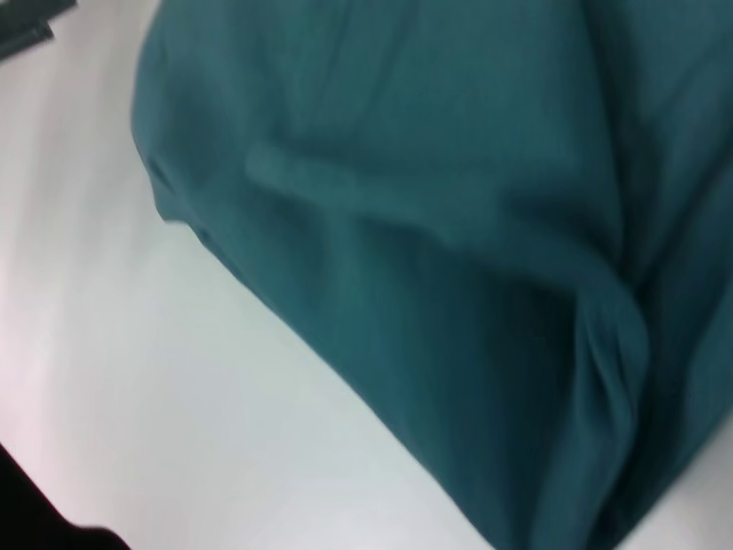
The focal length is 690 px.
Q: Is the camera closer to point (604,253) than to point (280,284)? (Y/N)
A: Y.
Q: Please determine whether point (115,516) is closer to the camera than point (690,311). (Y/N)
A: N.
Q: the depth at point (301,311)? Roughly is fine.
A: 11 inches.
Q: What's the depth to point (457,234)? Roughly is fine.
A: 9 inches.
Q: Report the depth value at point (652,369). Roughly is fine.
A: 8 inches.
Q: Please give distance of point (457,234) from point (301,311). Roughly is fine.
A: 3 inches.
